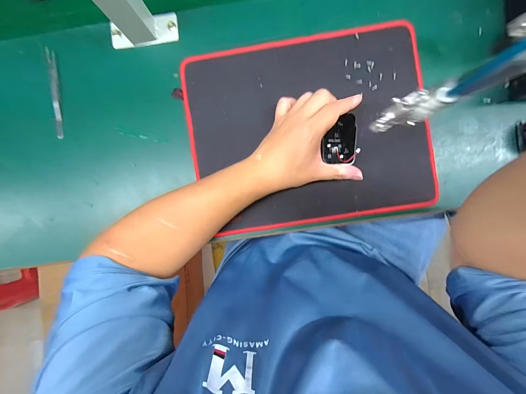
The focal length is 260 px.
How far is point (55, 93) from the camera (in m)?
0.391
